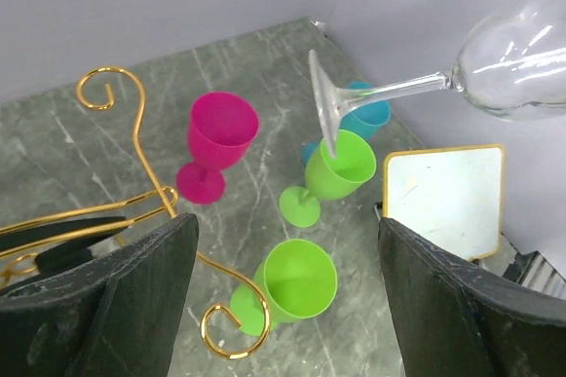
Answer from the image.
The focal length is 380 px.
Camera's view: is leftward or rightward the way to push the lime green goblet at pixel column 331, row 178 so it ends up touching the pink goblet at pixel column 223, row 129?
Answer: leftward
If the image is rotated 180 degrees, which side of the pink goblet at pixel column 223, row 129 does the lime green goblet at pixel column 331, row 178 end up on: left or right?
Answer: left
